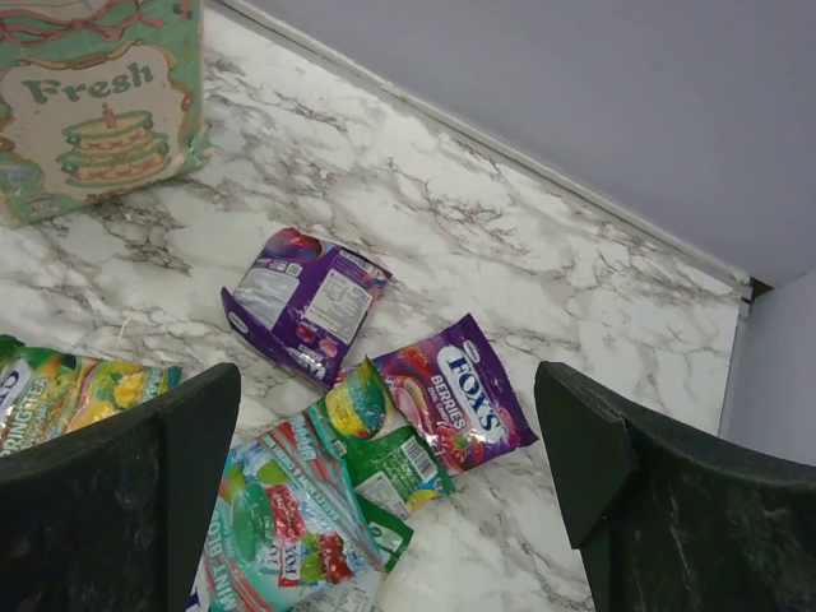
**Question:** Sideways adjustment for the bag at column 100, row 77?
**Answer:** Maybe 21.3cm to the left.

**Question:** Advance the TCP 40cm along its approach direction: would it remain short of the bag at column 100, row 77? (Y/N)
**Answer:** N

